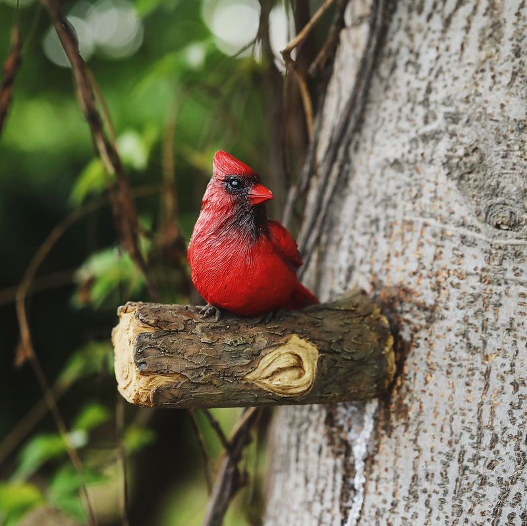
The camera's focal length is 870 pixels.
width of the red cardinal figurine:
5.9 cm
the red cardinal figurine range from camera:
49.2 cm
